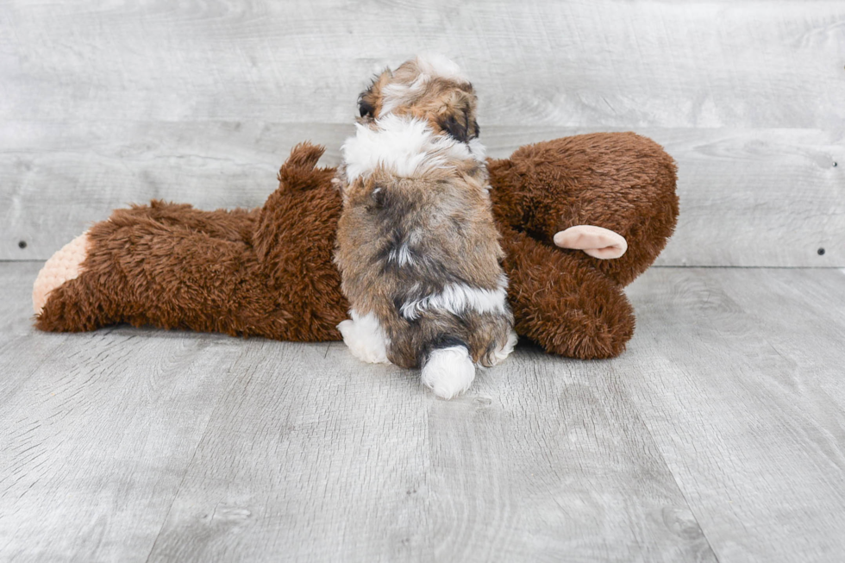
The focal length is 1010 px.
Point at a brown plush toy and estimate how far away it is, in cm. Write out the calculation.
Position in the image: (300, 245)
Opposite edges: (37, 284), (675, 219)
Apparent size = √((675 − 37)² + (284 − 219)²) = 641 px
Actual size ≈ 48.0 cm
Depth = focal length × actual size / apparent size = 1010 × 48.0 / 641 = 75.6 cm
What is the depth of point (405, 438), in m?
0.626
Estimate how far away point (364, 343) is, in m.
0.710
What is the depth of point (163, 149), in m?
0.909
